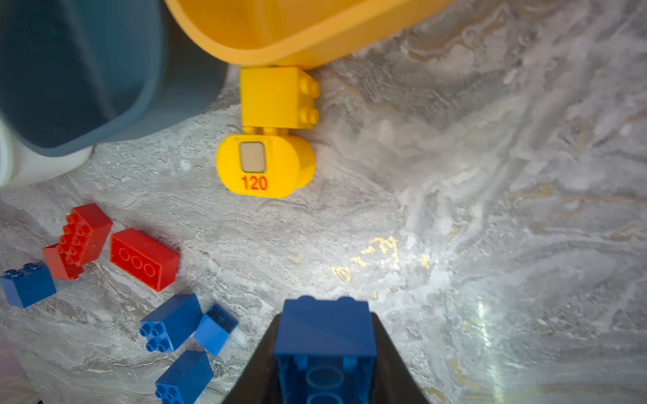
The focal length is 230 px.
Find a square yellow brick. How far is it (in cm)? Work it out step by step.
Pixel: (279, 91)
Edge pixels: (241, 97), (316, 97)
Apparent span = 316 - 241 = 75 px
Actual span ~ 4.8 cm
Distance = focal length * actual span / apparent span = 230 * 4.8 / 75 = 14.7 cm
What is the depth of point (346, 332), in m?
0.075
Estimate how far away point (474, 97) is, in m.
0.135
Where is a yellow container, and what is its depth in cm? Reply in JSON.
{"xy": [302, 34], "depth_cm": 9.0}
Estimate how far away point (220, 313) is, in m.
0.235
